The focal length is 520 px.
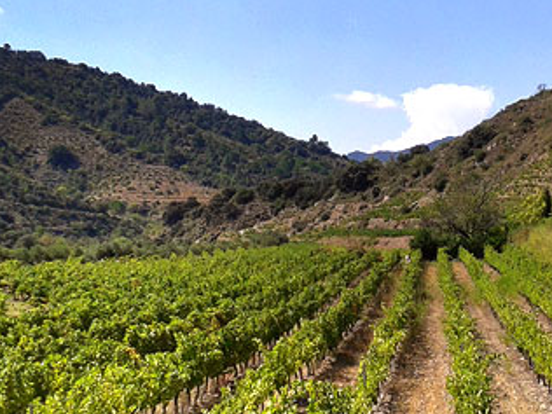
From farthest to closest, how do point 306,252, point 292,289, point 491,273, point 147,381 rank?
point 306,252 → point 491,273 → point 292,289 → point 147,381

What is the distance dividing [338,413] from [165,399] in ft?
23.1

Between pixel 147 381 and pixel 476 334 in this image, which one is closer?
pixel 147 381

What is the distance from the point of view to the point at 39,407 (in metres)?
15.0

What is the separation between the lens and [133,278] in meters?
52.5

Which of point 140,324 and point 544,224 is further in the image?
point 544,224

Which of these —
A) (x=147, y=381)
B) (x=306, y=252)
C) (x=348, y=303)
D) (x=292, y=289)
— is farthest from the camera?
(x=306, y=252)

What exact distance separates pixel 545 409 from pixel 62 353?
20.7 metres

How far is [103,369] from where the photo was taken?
63.2ft

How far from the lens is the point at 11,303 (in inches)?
1968

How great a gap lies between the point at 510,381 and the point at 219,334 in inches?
506

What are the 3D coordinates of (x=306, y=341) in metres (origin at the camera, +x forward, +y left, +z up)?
(22.97, -1.41, -6.12)

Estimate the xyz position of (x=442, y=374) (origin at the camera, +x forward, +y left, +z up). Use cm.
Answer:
(2208, -762, -769)

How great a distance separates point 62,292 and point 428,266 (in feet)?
135

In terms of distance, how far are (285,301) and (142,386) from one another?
64.7 feet

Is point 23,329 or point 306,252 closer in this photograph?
point 23,329

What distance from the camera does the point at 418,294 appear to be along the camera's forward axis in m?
41.7

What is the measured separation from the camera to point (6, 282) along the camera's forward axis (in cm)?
5770

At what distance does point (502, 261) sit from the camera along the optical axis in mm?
49841

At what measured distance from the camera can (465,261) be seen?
57.7m

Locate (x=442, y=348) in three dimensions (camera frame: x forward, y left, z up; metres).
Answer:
(26.48, -9.08, -7.72)

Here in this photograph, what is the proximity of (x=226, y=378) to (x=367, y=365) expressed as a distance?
981cm

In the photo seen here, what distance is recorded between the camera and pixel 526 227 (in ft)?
186
